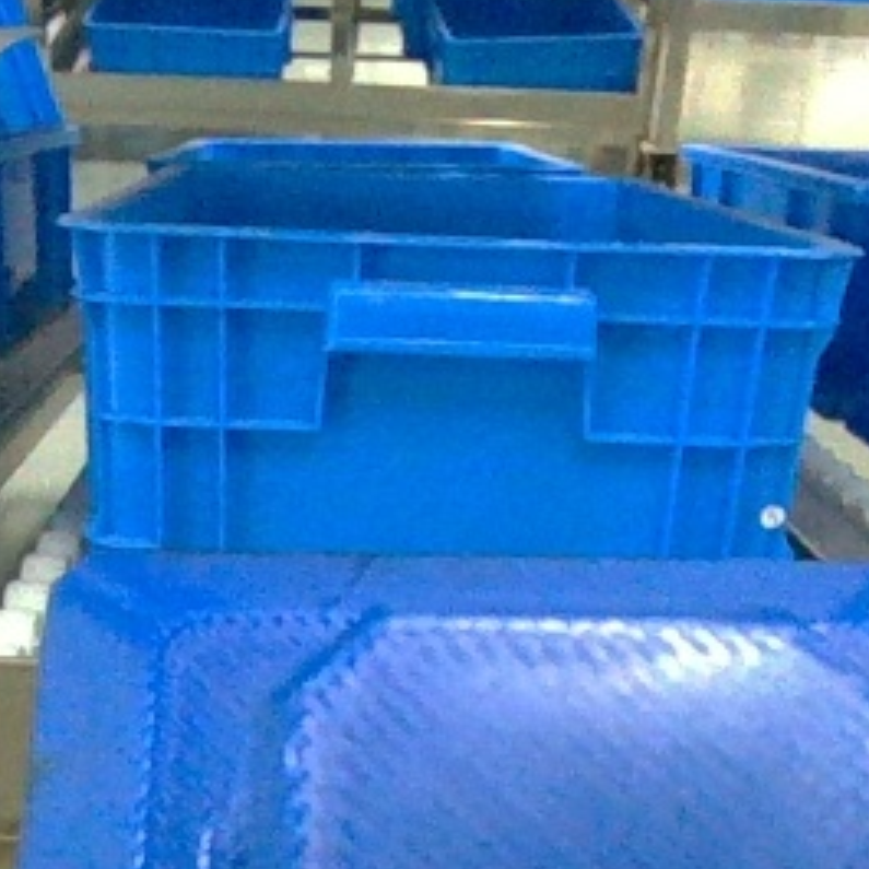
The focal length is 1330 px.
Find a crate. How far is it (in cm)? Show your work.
Position in the image: (450, 362)
Edges: (87, 353), (812, 366)
Apparent size = sqrt((812 - 87)**2 + (366 - 353)**2) = 725 px
True size ~ 29.2 cm
Depth = focal length * true size / apparent size = 1330 * 29.2 / 725 = 53.6 cm
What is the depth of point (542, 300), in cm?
50.5
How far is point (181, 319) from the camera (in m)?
0.52
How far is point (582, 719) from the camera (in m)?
0.07
